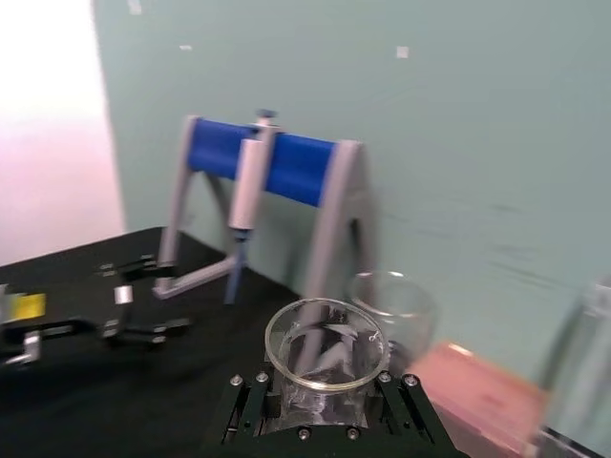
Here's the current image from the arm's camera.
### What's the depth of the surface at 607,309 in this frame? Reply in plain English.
Approximately 284 mm.

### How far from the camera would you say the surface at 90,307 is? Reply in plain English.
I'd estimate 341 mm.

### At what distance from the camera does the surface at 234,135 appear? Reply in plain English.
Its depth is about 476 mm.

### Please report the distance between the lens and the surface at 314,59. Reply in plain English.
The depth is 478 mm.

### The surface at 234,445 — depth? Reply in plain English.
Somewhere near 115 mm.

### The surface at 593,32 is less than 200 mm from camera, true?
nope

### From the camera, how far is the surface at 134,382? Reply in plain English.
424 mm, roughly.

